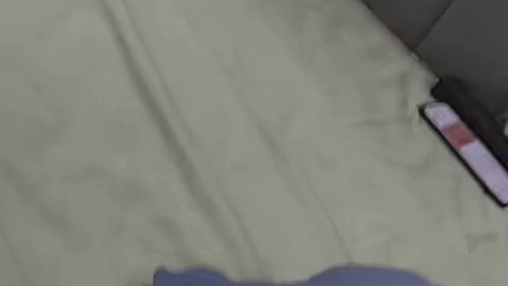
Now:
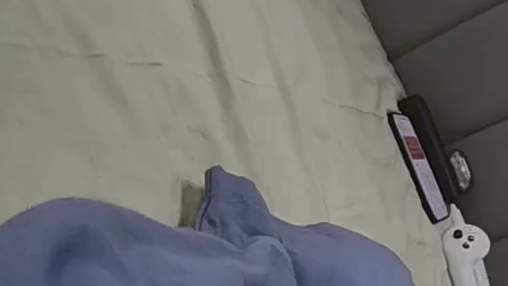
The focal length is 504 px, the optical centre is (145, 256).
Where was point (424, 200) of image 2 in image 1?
[484, 186]
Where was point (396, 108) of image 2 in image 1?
[429, 99]
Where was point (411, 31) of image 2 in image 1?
[422, 11]
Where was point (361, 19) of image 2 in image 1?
[366, 21]
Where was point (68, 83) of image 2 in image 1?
out of view
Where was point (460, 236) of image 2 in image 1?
out of view
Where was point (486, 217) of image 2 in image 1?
out of view
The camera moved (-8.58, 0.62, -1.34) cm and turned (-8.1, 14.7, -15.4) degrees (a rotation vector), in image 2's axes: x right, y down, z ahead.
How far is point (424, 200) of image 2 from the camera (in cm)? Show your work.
Same point in image 1: (484, 186)
Lens distortion: too large to triangulate
Depth: about 58.5 cm
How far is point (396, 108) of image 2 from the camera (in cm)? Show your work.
Same point in image 1: (429, 99)
Lens distortion: too large to triangulate
Depth: about 63.9 cm
